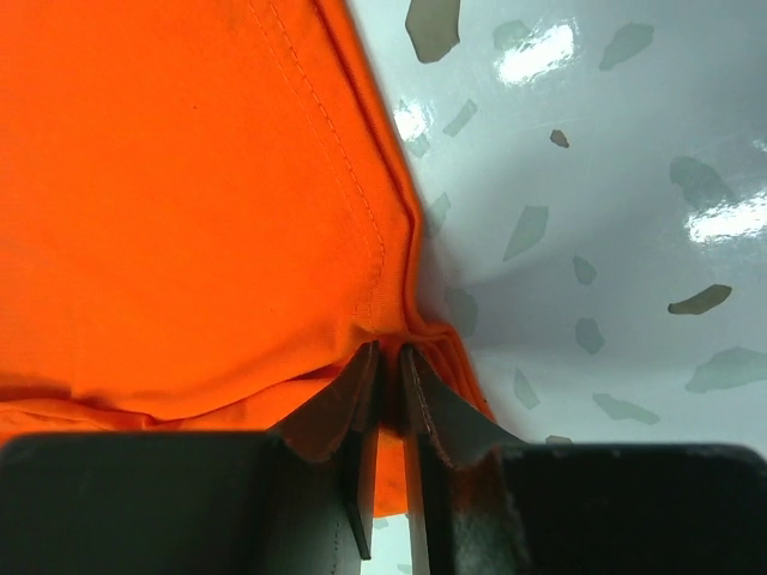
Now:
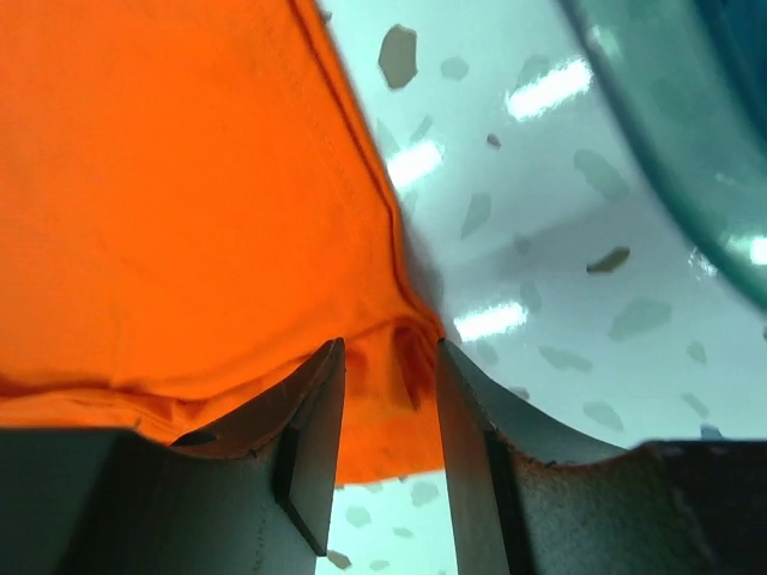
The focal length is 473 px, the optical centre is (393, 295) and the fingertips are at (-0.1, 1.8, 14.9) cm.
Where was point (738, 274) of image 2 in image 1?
out of view
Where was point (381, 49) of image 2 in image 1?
[410, 7]
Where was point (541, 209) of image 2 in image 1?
[616, 230]
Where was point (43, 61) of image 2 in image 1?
out of view
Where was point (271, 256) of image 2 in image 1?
[257, 265]
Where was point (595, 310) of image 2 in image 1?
[672, 357]
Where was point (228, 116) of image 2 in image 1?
[201, 89]
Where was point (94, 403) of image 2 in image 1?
[51, 417]
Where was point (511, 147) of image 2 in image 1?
[583, 149]
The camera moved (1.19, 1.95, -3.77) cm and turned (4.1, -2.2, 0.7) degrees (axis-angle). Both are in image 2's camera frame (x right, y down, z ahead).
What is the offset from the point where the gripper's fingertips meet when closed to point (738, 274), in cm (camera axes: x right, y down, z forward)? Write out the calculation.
Same point in image 1: out of view, so can't triangulate
Depth by eye ≈ 13.7 cm
Right of the camera ≈ 10.2 cm
Down from the camera ≈ -0.6 cm
From the fingertips = (right, down, depth) − fingertips = (10.2, -0.6, 13.7) − (-0.1, 1.8, 14.9) = (10.3, -2.4, -1.2) cm
If I closed now, would that point be between the fingertips? no
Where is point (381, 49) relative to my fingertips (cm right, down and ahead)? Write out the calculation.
Same point in image 1: (410, 7)
Lens distortion: small
With the camera's turn undone = (410, 7) rotated by (-4.1, 2.2, -0.7) degrees = (424, 51)
Parallax in x = 424 − 381 = 43 px
Pixels from centre = 424 − 393 = 31 px
Depth = (focal length × move right − pixels from centre × move ahead) / parallax = (473 × 1.19 − 31 × (-3.77)) / 43 = (562.87 − (-116.87)) / 43 = 679.74 / 43 = 15.8 cm
Right of the camera = (x − centre x) × depth / focal length = (381 − 393) × 15.8 / 473 = -0.4 cm
Down from the camera = (y − centre y) × depth / focal length = (49 − 295) × 15.8 / 473 = -8.2 cm
From the fingertips = (right, down, depth) − fingertips = (-0.4, -8.2, 15.8) − (-0.1, 1.8, 14.9) = (-0.3, -10.0, 0.9) cm
If I closed now, would that point be between the fingertips? no
